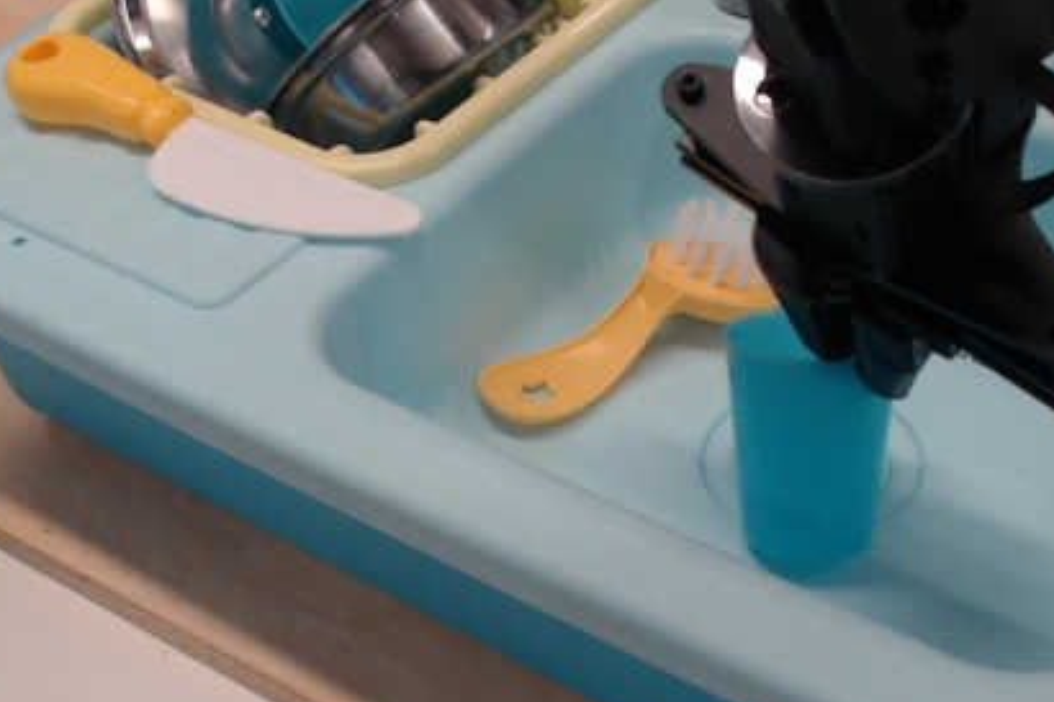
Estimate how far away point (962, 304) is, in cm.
29.1
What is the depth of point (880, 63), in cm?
21.7
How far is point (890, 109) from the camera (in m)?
0.25
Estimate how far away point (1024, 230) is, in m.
0.29
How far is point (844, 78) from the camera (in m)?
0.23
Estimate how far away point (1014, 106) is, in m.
0.29
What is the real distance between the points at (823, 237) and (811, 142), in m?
0.04
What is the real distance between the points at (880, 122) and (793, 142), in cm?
1.6
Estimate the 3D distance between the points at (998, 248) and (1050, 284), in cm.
1.2
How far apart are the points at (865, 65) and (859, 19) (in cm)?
1.2
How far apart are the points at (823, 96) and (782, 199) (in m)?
0.07
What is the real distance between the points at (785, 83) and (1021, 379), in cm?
8.5
